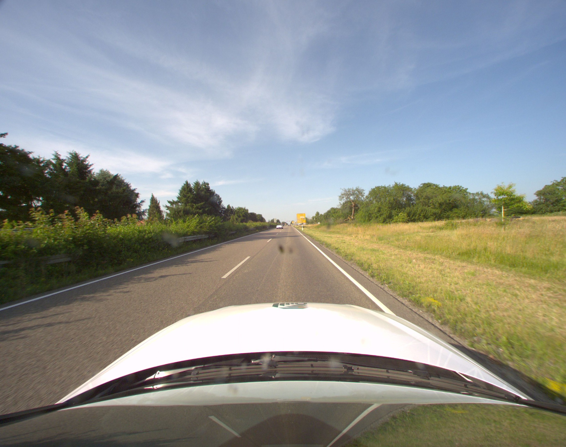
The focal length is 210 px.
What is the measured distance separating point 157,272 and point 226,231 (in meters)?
13.3

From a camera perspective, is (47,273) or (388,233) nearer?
(47,273)

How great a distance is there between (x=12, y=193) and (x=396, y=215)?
51.6 metres

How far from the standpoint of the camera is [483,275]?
6.02 metres

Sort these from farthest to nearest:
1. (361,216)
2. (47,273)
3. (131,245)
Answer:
(361,216)
(131,245)
(47,273)

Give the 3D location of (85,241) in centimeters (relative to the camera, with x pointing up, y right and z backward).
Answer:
(-62, -654, -686)

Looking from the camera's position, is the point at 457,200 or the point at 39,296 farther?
the point at 457,200

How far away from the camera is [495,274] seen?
19.6 feet

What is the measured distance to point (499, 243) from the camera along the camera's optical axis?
9.10m

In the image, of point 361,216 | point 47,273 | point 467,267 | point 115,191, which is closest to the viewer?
point 47,273

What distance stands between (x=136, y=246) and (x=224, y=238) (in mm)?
10992

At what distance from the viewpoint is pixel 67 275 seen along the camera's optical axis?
628 cm

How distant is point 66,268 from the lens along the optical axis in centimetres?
627

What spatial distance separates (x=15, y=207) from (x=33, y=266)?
25.4 meters

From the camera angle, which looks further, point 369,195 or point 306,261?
point 369,195

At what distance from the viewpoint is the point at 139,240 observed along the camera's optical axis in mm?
9365

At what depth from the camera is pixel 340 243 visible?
587 inches

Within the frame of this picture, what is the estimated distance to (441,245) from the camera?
33.5 feet

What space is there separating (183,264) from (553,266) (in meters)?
11.4

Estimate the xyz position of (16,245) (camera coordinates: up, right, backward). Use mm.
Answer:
(-575, -6856, -5375)

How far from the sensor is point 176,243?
12745mm

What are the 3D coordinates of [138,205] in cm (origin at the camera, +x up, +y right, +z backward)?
(324, -2869, -4088)

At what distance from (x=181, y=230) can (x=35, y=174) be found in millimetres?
20420
